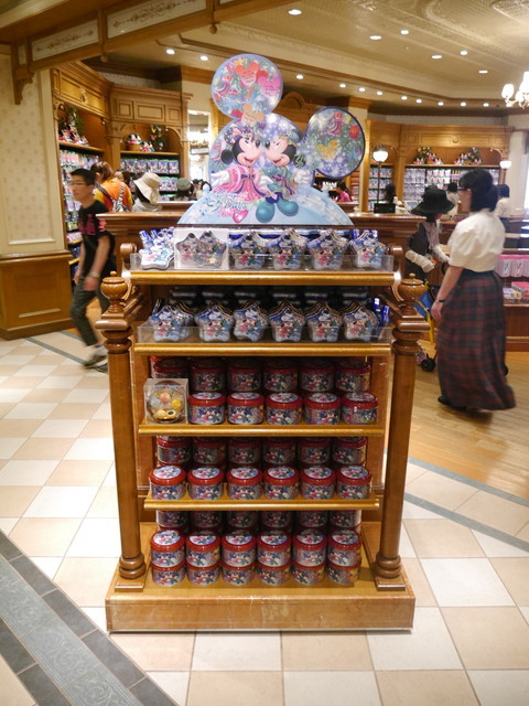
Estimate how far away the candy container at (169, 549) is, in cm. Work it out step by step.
Endpoints: (167, 530), (167, 567)
Physical size ≈ 13.6 cm
Size in the image = 567 - 530 = 37 px
Focal length ≈ 570 px
Distance = focal length × physical size / size in the image = 570 × 13.6 / 37 = 209.5 cm
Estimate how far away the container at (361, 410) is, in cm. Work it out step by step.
Endpoints: (341, 408), (377, 408)
Physical size ≈ 12.9 cm
Size in the image = 377 - 341 = 36 px
Distance = focal length × physical size / size in the image = 570 × 12.9 / 36 = 204.2 cm
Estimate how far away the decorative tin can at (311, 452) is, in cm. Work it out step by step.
Endpoints: (297, 452), (330, 452)
Physical size ≈ 12.3 cm
Size in the image = 330 - 297 = 33 px
Distance = focal length × physical size / size in the image = 570 × 12.3 / 33 = 212.5 cm
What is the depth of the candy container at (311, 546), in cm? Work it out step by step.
Endpoints: (309, 530), (309, 567)
Physical size ≈ 13.7 cm
Size in the image = 567 - 530 = 37 px
Distance = focal length × physical size / size in the image = 570 × 13.7 / 37 = 211.1 cm
